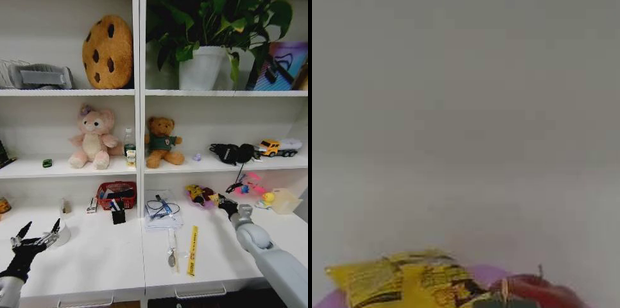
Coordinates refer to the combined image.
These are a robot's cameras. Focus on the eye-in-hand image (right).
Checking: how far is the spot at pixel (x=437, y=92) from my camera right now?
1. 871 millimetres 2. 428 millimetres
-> 2
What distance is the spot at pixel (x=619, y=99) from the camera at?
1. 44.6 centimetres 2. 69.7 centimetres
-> 1
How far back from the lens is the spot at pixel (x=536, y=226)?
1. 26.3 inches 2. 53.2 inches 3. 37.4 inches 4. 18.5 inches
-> 4
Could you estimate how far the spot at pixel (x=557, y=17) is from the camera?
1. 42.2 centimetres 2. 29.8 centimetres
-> 1
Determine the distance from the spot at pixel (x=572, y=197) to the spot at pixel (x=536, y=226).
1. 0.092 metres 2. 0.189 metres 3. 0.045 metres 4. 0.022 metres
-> 3
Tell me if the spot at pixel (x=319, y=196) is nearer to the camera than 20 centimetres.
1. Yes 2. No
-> 2
